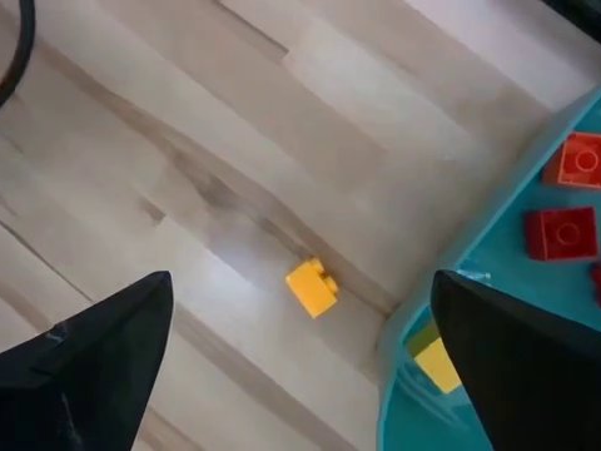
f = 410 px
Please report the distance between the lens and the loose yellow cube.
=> Around 25.5 centimeters
